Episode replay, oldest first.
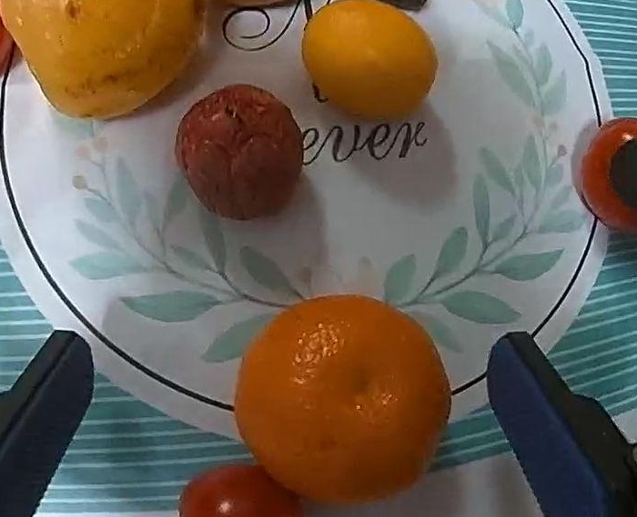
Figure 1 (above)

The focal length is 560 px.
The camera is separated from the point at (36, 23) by 103 mm.
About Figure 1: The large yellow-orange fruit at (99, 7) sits 104 mm from the camera.
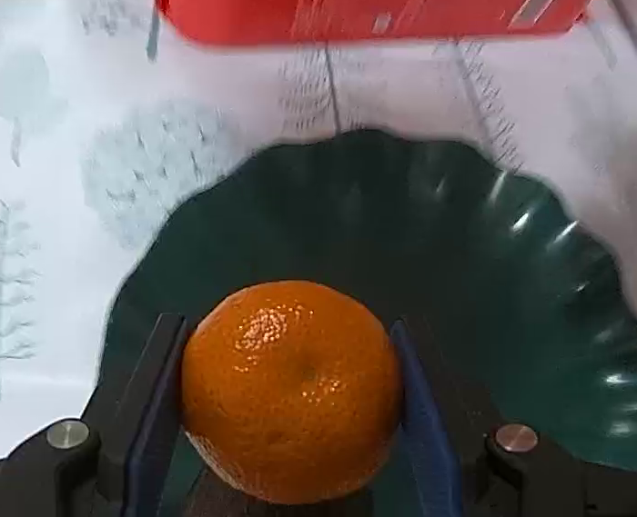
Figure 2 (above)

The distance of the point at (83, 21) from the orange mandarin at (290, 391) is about 286 mm.
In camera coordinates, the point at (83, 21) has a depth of 288 mm.
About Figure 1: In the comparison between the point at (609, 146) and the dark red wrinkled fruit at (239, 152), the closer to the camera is the dark red wrinkled fruit at (239, 152).
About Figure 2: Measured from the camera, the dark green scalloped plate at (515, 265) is 257 mm away.
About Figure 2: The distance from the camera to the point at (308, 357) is 98 mm.
